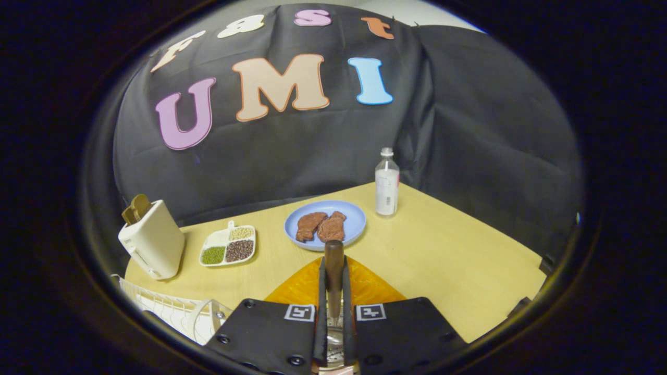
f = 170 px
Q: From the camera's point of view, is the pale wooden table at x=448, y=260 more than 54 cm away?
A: No
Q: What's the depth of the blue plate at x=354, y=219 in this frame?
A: 44.9 cm
